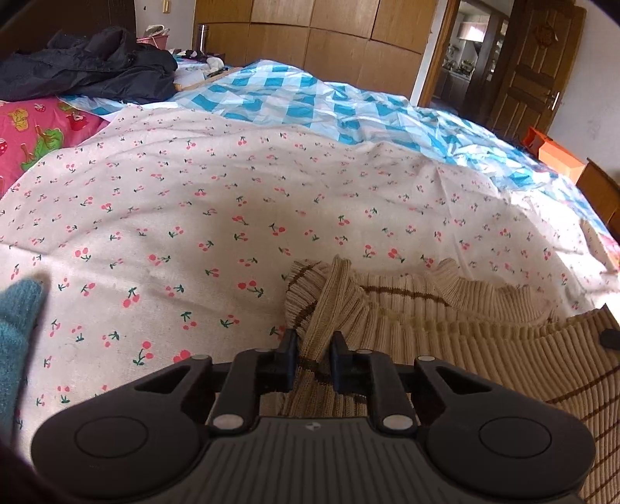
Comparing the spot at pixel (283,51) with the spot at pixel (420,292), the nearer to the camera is the spot at pixel (420,292).
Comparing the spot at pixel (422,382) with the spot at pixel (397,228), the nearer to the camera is the spot at pixel (422,382).
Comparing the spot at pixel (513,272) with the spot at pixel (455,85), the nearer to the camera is the spot at pixel (513,272).
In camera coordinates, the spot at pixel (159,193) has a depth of 279mm.
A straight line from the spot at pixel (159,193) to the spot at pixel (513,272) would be 426mm long.
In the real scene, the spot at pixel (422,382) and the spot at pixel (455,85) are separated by 5679mm, point to point.
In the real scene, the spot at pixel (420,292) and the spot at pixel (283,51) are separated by 2092mm, point to point.
